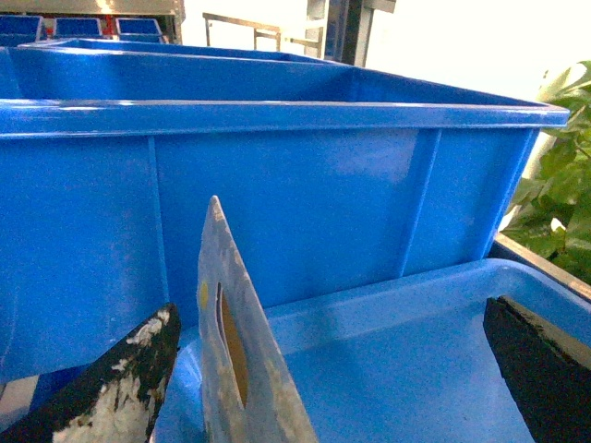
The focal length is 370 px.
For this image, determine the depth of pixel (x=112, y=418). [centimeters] approximately 6.9 cm
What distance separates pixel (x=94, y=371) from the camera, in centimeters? approximately 7.2 cm
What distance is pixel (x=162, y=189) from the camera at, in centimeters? approximately 21.0 cm
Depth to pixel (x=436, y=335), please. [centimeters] approximately 30.9 cm
